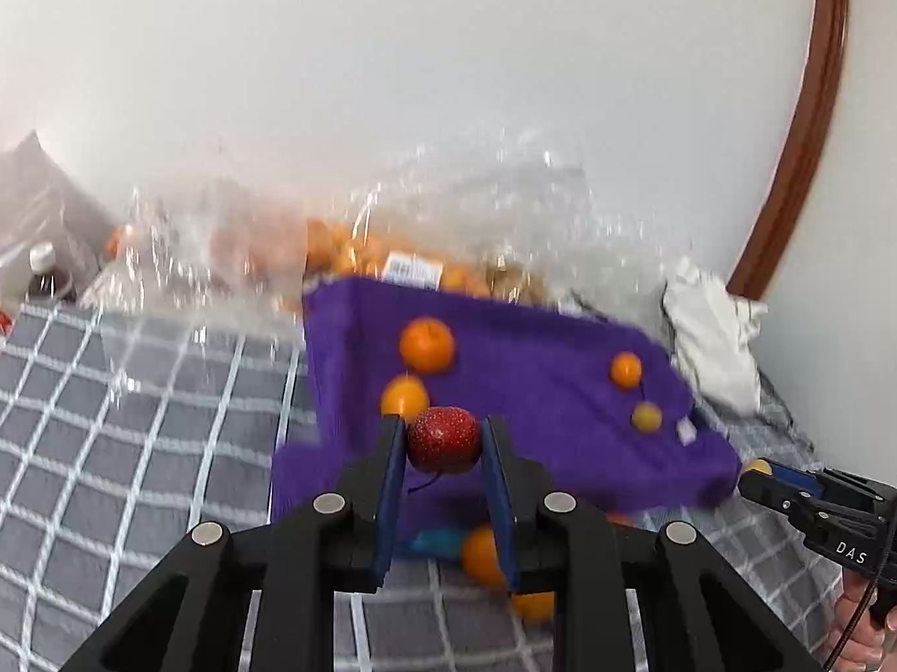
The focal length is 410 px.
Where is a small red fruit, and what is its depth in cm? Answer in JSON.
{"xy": [442, 435], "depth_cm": 11.0}
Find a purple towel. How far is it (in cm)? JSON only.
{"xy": [538, 367], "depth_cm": 36.5}
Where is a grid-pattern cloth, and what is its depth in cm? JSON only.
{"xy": [111, 432], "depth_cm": 18.1}
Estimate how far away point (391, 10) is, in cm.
33.8
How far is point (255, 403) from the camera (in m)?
0.240
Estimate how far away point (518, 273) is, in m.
0.446
